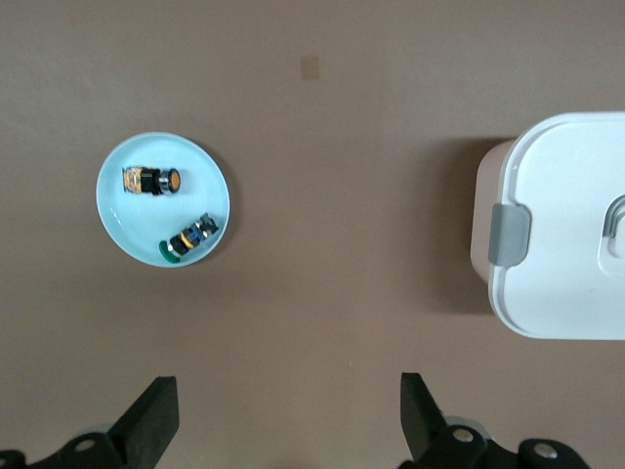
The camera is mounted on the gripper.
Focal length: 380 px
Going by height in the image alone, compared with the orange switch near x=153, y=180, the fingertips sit lower.
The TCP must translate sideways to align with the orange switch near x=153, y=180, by 20.3 cm to the left.
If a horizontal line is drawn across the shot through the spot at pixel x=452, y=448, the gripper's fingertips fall above it.
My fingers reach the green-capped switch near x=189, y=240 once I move 16.0 cm to the left, 2.9 cm up and 34.9 cm forward.
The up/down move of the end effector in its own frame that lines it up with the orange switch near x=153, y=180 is 11.0 cm up.
